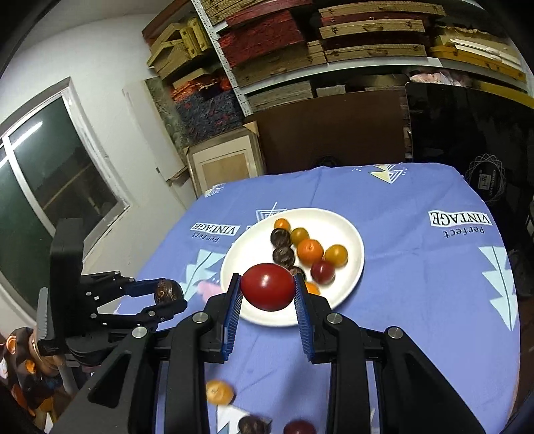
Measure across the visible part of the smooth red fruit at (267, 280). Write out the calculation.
Physical size ~ 2.7 cm
Edge pixels: (265, 311), (269, 263)
Apparent size = sqrt((269 - 265)**2 + (311 - 263)**2) = 48 px
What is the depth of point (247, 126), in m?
1.108
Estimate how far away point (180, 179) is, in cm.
148.6
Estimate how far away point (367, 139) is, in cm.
90.9
